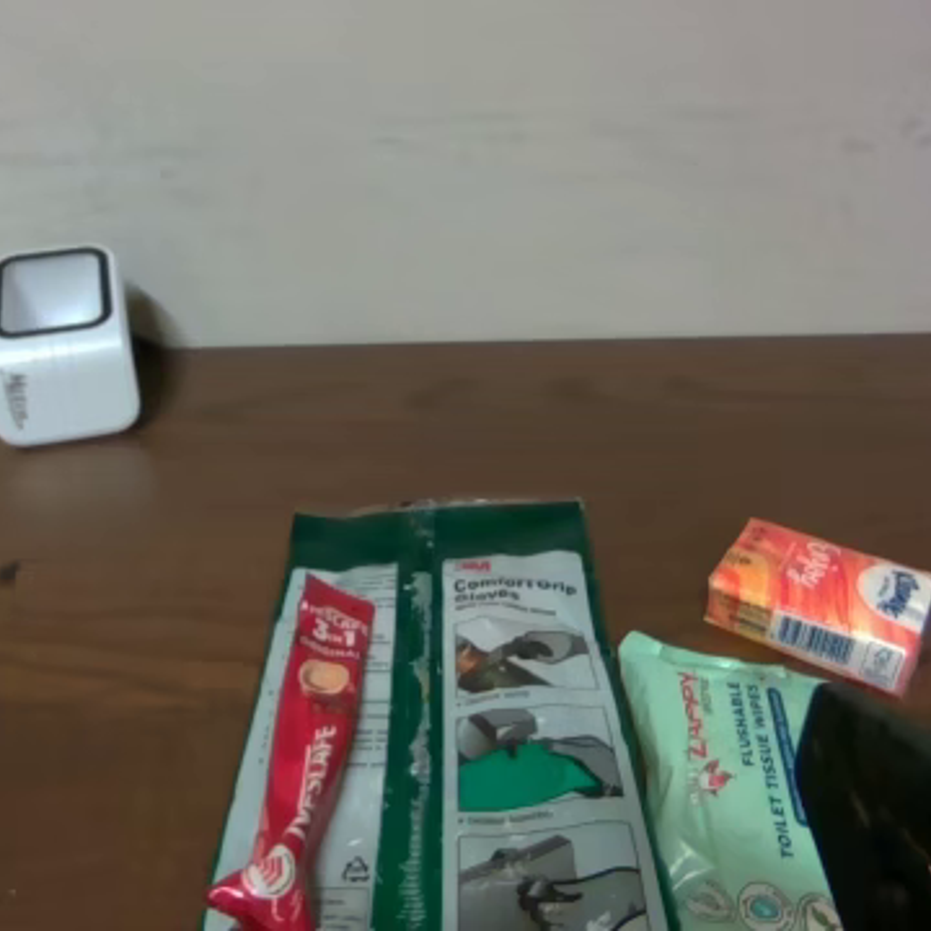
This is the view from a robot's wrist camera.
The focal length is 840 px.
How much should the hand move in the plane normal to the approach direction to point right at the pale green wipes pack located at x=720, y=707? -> right 0.117 meters and down 0.115 meters
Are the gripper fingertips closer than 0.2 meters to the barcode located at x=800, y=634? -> nope
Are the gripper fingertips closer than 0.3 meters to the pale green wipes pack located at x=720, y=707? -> yep
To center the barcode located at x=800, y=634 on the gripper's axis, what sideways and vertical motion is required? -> right 0.171 meters and down 0.125 meters
